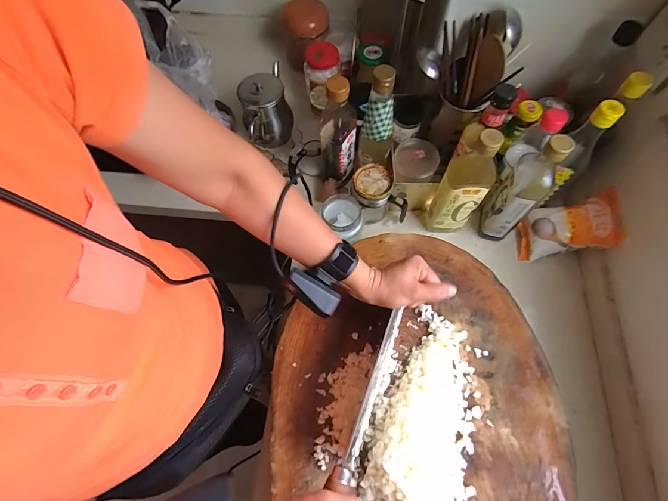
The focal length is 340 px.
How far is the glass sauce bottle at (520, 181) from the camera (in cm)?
56.3
